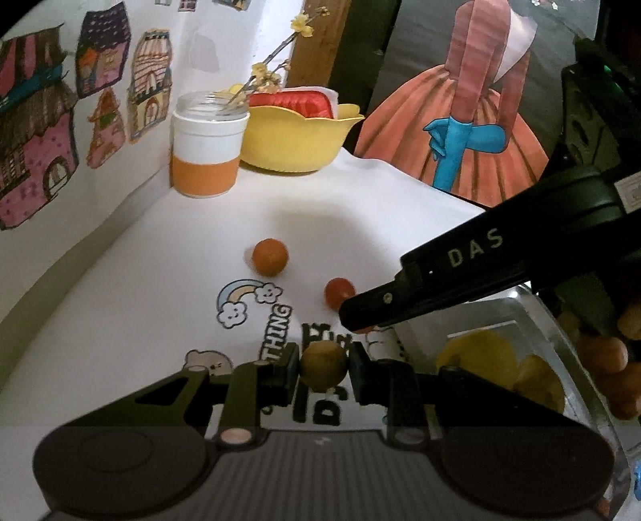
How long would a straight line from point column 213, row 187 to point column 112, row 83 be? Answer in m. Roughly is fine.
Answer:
0.17
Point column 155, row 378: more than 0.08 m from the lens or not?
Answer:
Yes.
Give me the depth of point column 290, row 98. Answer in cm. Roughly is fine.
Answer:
34
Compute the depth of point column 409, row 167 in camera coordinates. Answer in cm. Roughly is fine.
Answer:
77
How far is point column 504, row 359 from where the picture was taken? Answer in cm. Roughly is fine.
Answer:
16
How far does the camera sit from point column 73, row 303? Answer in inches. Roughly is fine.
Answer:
6
